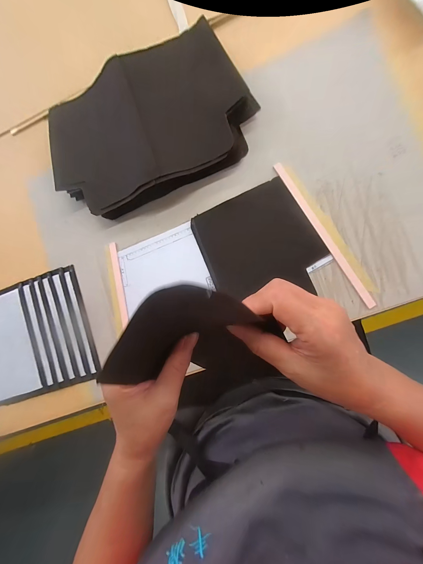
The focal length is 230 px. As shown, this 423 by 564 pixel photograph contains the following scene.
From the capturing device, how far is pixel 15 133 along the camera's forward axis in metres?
0.38

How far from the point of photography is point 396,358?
145.1 centimetres

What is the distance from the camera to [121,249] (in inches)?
13.55

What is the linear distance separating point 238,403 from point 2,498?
2.32 m

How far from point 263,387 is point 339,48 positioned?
47.4 cm

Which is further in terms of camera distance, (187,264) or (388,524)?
(187,264)

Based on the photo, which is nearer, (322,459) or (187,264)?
(322,459)

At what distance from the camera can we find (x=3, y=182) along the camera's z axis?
14.69 inches

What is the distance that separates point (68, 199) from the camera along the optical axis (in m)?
0.35

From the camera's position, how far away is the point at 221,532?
19.4 centimetres

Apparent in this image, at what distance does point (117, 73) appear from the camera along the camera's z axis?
0.976 feet

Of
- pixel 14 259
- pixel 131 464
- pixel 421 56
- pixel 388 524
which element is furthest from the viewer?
pixel 14 259

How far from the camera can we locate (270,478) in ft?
0.73

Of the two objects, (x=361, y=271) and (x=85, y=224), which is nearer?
(x=361, y=271)

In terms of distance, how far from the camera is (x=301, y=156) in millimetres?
307

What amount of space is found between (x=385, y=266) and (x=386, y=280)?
1.7 centimetres

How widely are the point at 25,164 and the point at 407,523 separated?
2.010 feet

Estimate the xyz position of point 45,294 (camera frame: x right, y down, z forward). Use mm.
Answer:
(-253, 19, 356)

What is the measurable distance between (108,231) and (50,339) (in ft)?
0.61

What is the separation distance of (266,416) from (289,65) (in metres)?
0.47

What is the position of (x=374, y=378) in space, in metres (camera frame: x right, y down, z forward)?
(0.132, 0.079, 0.190)

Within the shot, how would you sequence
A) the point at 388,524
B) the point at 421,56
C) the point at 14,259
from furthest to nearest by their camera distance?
1. the point at 14,259
2. the point at 421,56
3. the point at 388,524

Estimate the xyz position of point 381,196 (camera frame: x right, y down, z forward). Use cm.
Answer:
(21.4, -10.8, 29.3)
